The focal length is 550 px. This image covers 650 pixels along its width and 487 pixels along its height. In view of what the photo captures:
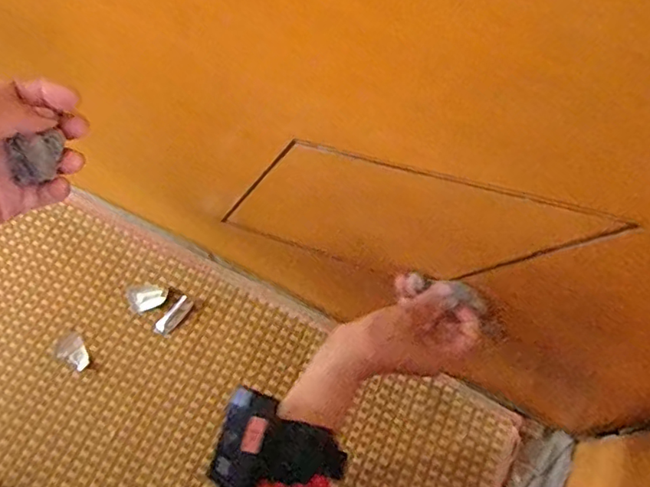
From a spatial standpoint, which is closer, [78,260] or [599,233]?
[599,233]

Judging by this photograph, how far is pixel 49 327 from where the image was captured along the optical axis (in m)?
0.663

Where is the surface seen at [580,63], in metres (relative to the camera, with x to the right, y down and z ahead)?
(0.119, -0.084, 0.260)

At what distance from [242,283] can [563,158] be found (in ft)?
1.532

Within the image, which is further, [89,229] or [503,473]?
[89,229]

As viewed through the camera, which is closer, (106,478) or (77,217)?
(106,478)

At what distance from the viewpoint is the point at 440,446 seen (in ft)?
2.167

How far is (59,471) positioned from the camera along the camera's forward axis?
0.605 m

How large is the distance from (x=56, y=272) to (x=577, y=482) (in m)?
0.670

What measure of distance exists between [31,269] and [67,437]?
22.2cm

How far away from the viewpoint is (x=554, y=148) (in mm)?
317

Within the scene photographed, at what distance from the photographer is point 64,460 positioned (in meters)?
0.610

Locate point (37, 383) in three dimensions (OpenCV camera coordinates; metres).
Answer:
(-0.343, 0.167, 0.636)

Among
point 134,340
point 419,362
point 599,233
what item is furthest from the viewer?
point 134,340

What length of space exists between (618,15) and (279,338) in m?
0.537

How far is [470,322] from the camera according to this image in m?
0.478

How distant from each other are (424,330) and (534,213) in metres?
0.158

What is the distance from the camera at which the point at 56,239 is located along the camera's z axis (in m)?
0.709

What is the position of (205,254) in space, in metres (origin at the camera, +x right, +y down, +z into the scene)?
(-0.157, 0.015, 0.711)

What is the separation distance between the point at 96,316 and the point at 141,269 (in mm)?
80

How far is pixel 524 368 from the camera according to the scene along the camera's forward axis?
0.658 meters

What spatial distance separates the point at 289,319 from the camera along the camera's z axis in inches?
27.41

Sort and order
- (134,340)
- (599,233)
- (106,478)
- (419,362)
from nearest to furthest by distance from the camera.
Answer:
(599,233) < (419,362) < (106,478) < (134,340)
